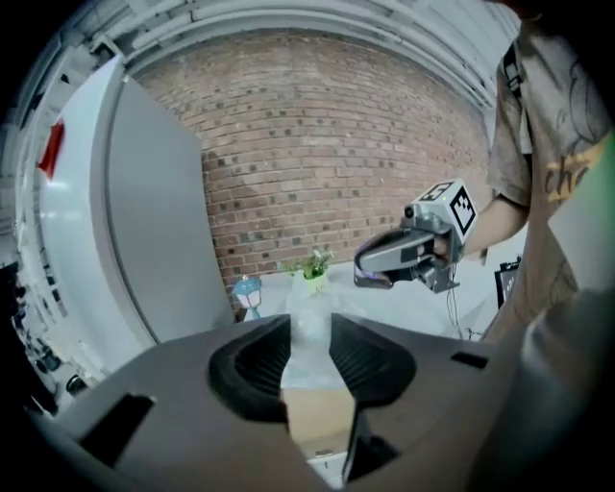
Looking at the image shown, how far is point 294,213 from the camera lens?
73.8 centimetres

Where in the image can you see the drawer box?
(322,418)

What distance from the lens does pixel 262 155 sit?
2.100 feet

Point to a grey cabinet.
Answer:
[155,231]

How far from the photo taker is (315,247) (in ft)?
2.627

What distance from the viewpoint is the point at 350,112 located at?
648 millimetres

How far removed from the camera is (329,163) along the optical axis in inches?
27.77

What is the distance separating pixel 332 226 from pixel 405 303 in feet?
1.693

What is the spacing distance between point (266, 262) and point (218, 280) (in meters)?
0.264

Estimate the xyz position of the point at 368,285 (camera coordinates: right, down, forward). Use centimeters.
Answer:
(25.0, 16.7, 56.2)

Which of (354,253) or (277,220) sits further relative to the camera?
(354,253)

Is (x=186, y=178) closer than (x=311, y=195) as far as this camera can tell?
Yes

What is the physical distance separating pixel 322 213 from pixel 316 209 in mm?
38

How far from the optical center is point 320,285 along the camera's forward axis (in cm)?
53.8

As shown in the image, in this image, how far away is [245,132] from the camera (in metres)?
0.593

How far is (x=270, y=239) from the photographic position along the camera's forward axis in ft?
2.454

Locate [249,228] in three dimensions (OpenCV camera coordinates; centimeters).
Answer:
(-30.2, -8.9, 71.5)

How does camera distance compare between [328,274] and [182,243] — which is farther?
[328,274]

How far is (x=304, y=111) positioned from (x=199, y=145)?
555 millimetres
